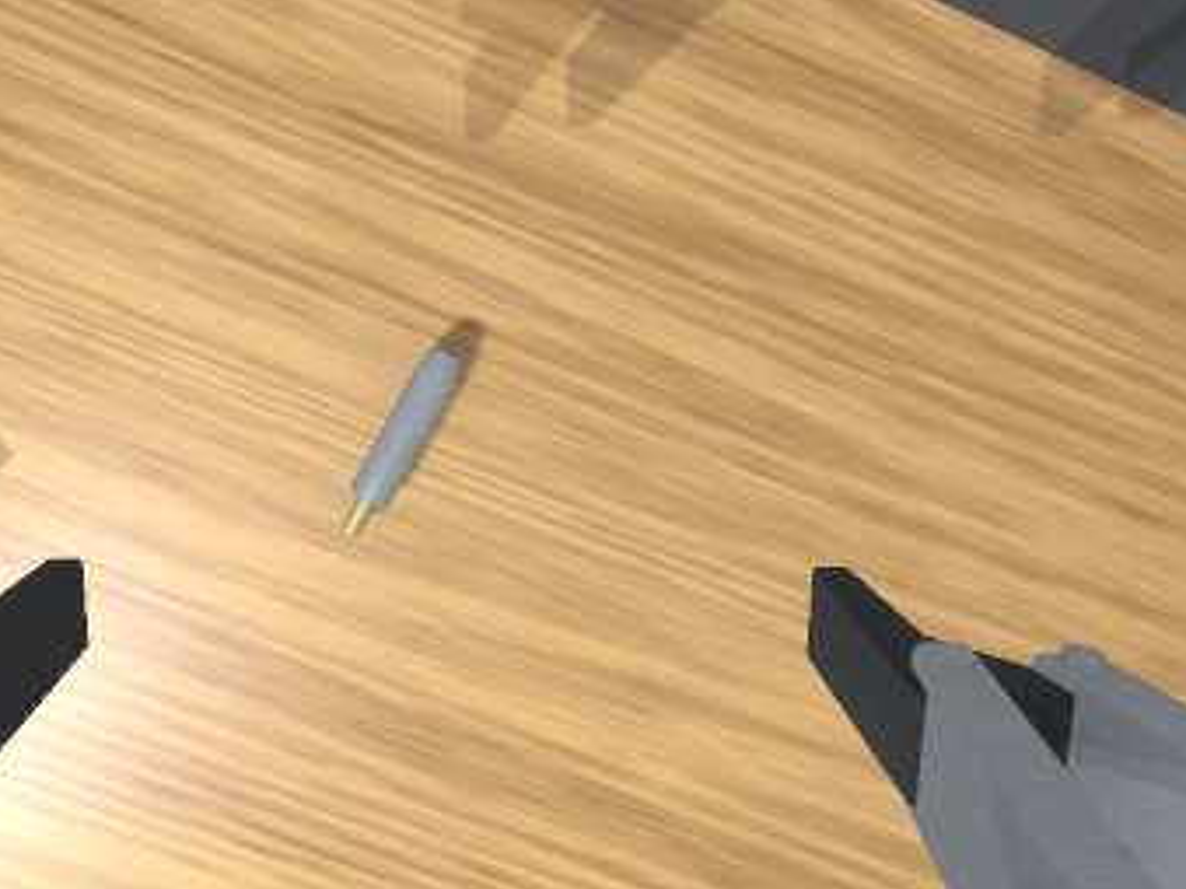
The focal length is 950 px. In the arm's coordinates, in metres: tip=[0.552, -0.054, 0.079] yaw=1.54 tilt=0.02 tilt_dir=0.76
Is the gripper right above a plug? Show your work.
Plug: pixel (404, 435)
Spot straight below the gripper: (455, 426)
Gap right in the picture ≈ -0.012 m
Gap up in the picture ≈ 0.001 m
Picture right, in the arm's axes = (cos(yaw), sin(yaw)) = (cos(1.54), sin(1.54)) = (0.031, 1.000)
Picture up, in the arm's axes = (-sin(yaw), cos(yaw)) = (-1.000, 0.031)
Move = gap right × picture right + gap up × picture up = -0.012 × (0.031, 1.000) + 0.001 × (-1.000, 0.031) = (-0.001, -0.012) m
Target = tip + move = (0.552, -0.054) + (-0.001, -0.012) = (0.551, -0.066) m
Length of the move = √((-0.001)² + (-0.012)²) = 0.012 m
Lined up (within 0.02 m)? 0.012 < 0.02, so yes
